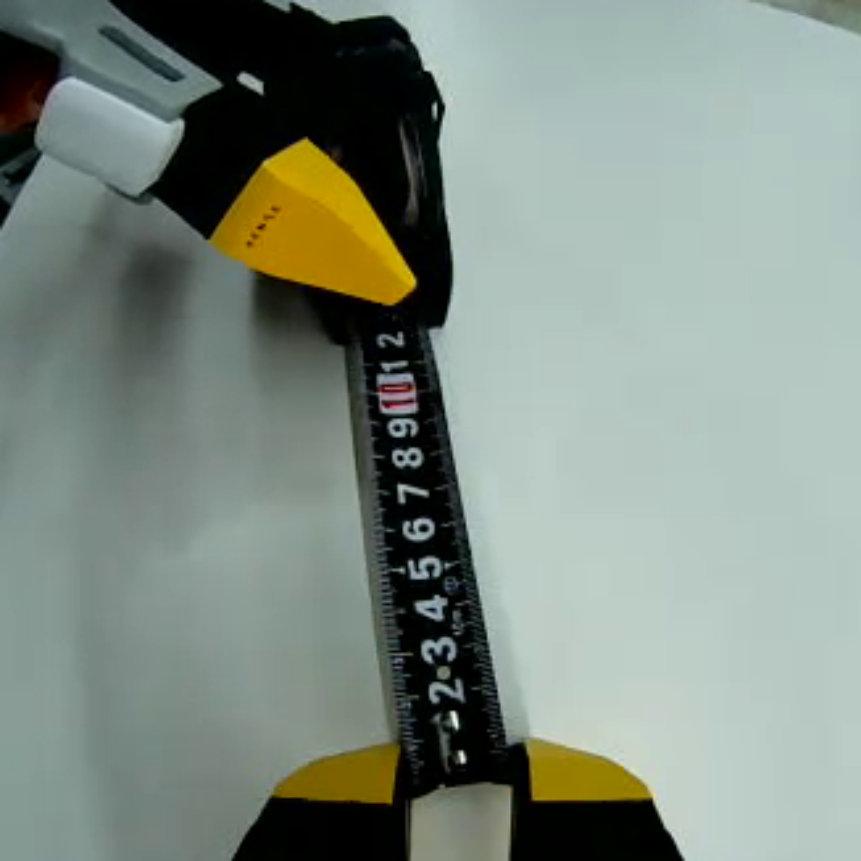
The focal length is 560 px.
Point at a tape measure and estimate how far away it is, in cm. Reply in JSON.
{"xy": [446, 706], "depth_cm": 10.9}
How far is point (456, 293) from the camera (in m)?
0.180
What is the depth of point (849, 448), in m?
0.155
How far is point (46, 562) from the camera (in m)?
0.145
